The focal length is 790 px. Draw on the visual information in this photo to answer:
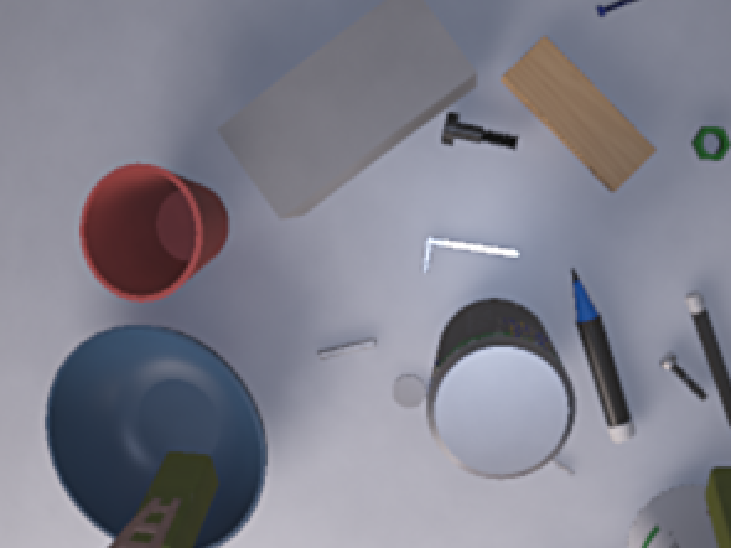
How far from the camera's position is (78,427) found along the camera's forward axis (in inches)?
18.25

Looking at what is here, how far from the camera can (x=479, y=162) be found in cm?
44.1

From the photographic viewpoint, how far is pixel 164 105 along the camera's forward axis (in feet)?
1.518

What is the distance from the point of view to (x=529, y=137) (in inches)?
17.14

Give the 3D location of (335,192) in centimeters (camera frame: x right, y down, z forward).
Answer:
(-1.7, -4.7, 45.4)

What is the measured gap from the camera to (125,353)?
46.3cm

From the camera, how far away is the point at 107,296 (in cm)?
48.1

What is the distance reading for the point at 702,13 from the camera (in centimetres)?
41.3

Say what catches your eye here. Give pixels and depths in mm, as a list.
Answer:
- coin [410, 390]: 459 mm
- cup [149, 231]: 460 mm
- hex key [467, 246]: 444 mm
- marker [603, 365]: 429 mm
- can [499, 393]: 331 mm
- block [348, 105]: 390 mm

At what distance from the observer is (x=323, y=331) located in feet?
1.524

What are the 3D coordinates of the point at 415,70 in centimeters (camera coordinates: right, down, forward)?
(2.3, -10.1, 38.3)
